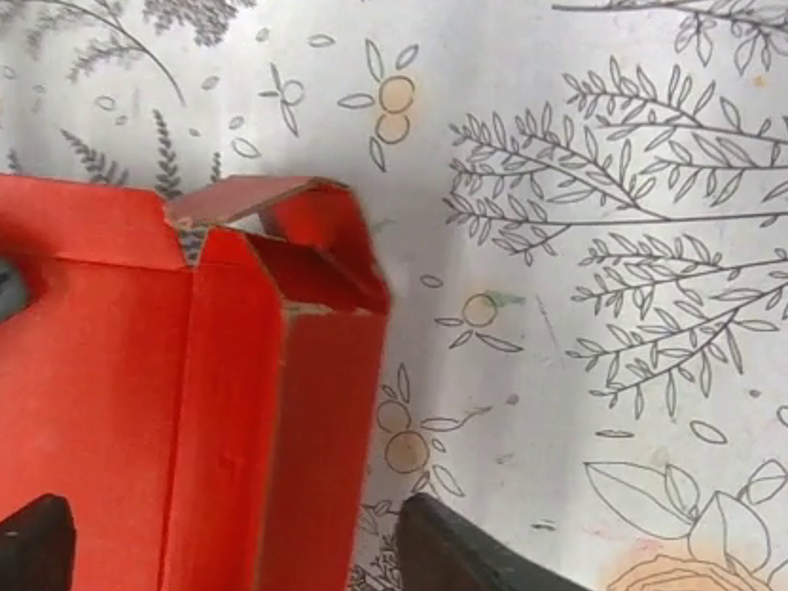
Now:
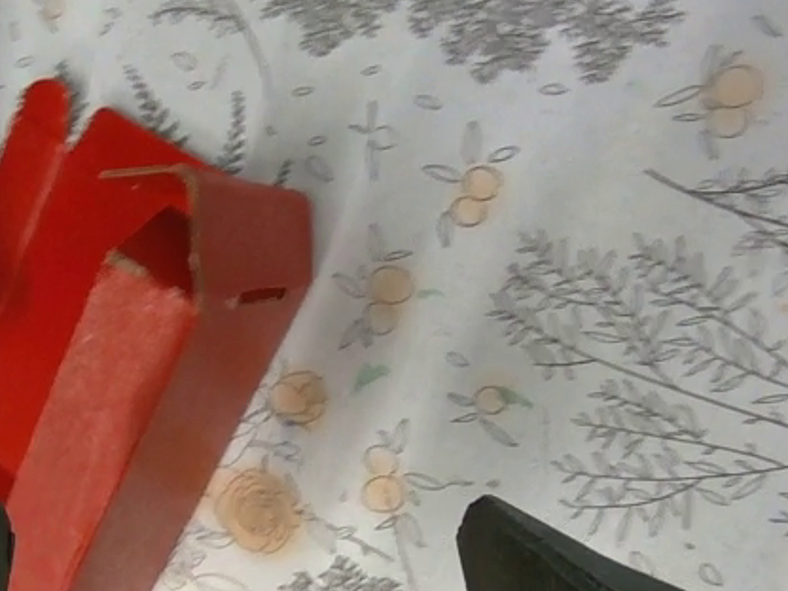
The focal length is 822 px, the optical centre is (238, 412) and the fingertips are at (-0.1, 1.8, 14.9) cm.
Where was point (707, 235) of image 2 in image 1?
[640, 43]
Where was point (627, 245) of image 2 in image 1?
[561, 90]
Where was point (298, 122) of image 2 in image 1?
[214, 112]
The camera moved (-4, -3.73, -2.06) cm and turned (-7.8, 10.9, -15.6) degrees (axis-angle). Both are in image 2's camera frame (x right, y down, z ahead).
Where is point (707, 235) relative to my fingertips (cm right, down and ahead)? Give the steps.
In image 1: (640, 43)
Lens distortion: small
Corrected for the turn = (640, 43) rotated by (7.8, -10.9, 15.6) degrees = (575, 40)
Shift in y = 40 - 235 = -195 px
Pixels from centre = 40 - 412 = -372 px
Depth = (focal length × move down - pixels from centre × move ahead) / shift = (822 × (-3.73) - (-372) × (-2.06)) / (-195) = (-3066.06 - 766.32) / (-195) = -3832.38 / (-195) = 19.7 cm
Right of the camera ≈ 11.4 cm
Down from the camera ≈ -4.3 cm
Offset = (right, down, depth) - fingertips = (11.4, -4.3, 19.7) - (-0.1, 1.8, 14.9) = (11.5, -6.1, 4.8) cm
Between the fingers? no
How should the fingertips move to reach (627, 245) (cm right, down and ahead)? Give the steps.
In image 1: (561, 90)
Lens distortion: small
Corrected for the turn = (561, 90) rotated by (7.8, -10.9, 15.6) degrees = (492, 60)
Shift in y = 60 - 245 = -185 px
Pixels from centre = 60 - 412 = -352 px
Depth = (focal length × move down - pixels from centre × move ahead) / shift = (822 × (-3.73) - (-352) × (-2.06)) / (-185) = (-3066.06 - 725.12) / (-185) = -3791.18 / (-185) = 20.5 cm
Right of the camera = (x - centre x) × depth / focal length = (627 - 238) × 20.5 / 822 = 9.7 cm
Down from the camera = (y - centre y) × depth / focal length = (245 - 412) × 20.5 / 822 = -4.2 cm
Offset = (right, down, depth) - fingertips = (9.7, -4.2, 20.5) - (-0.1, 1.8, 14.9) = (9.8, -6.0, 5.6) cm
Between the fingers? no
